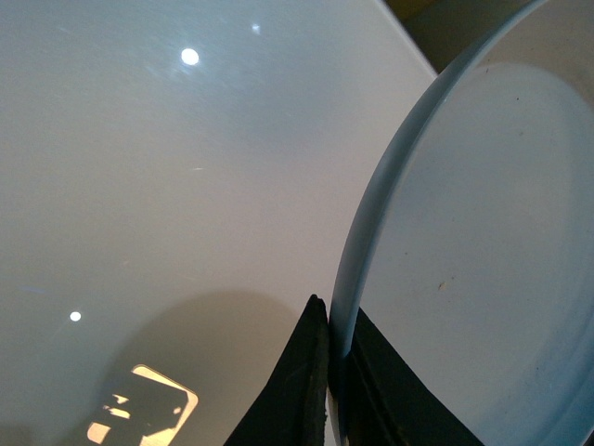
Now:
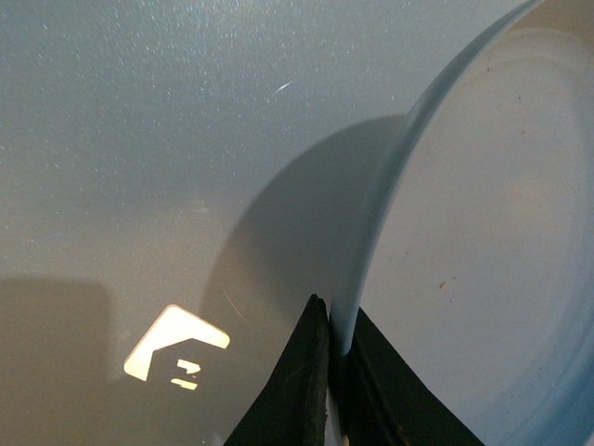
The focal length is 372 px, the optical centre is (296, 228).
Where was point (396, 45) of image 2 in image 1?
[164, 172]
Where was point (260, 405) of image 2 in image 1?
on the gripper
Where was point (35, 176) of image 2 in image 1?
out of view
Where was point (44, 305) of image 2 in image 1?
out of view
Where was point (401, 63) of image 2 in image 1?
[168, 180]
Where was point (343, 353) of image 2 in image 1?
on the gripper
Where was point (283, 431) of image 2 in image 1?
on the gripper
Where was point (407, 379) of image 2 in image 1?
on the gripper
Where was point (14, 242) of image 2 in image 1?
out of view
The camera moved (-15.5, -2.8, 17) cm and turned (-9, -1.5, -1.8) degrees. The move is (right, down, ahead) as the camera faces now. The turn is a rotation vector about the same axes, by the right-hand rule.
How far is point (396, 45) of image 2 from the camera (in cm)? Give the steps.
Same point in image 1: (164, 172)
Lens distortion: small
With the camera's turn undone = (164, 172) rotated by (9, 1.5, 1.8) degrees = (173, 107)
Shift in x = 173 - 396 = -223 px
Pixels from centre = 173 - 296 = -123 px
Depth = (focal length * move right - pixels from centre * move ahead) / shift = (372 * (-15.5) - (-123) * 17) / (-223) = (-5766 - (-2091)) / (-223) = -3675 / (-223) = 16.5 cm
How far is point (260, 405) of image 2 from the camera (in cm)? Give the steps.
Same point in image 1: it moves with the camera, so can't triangulate
Depth by eye ~ 6.4 cm
